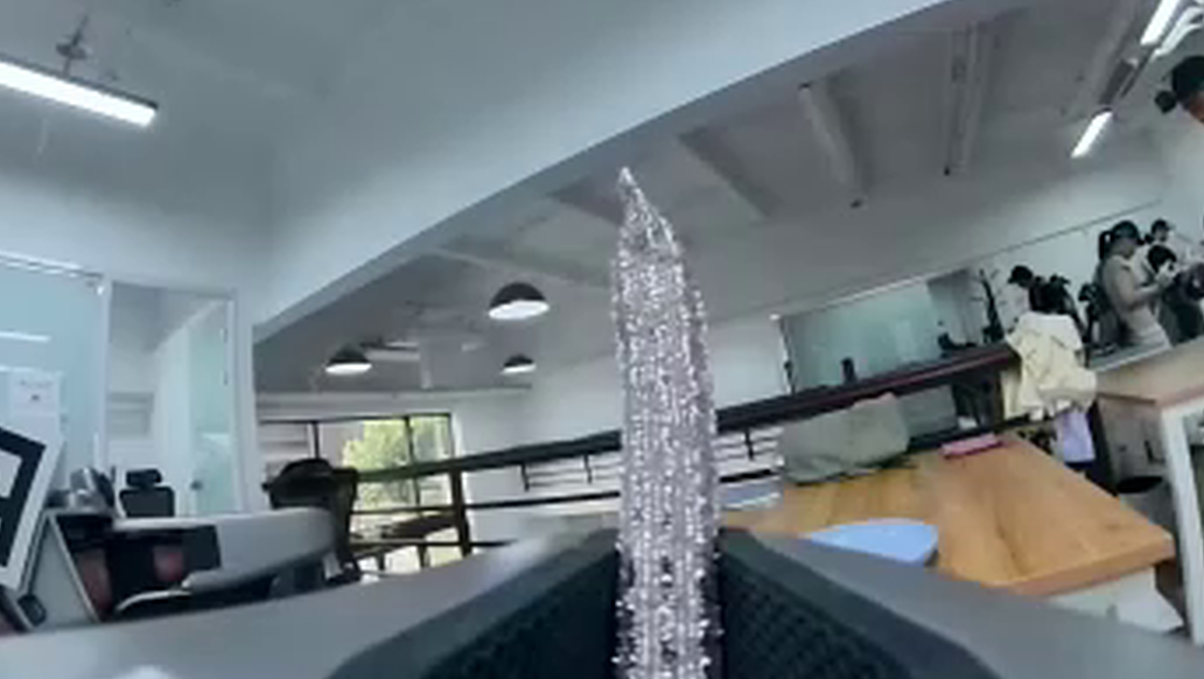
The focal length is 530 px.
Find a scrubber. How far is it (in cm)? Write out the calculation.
Location: (663, 498)
Endpoints: (621, 509), (719, 507)
Span in pixels = √((719 - 621)² + (509 - 507)²) = 98 px
True span ≈ 1.9 cm
Depth = focal length · true span / span in pixels = 530 · 1.9 / 98 = 10.3 cm
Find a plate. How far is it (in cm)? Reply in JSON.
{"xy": [873, 537], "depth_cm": 71.9}
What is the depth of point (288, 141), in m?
3.49
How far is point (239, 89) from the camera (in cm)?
295.6
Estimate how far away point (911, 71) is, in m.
4.22
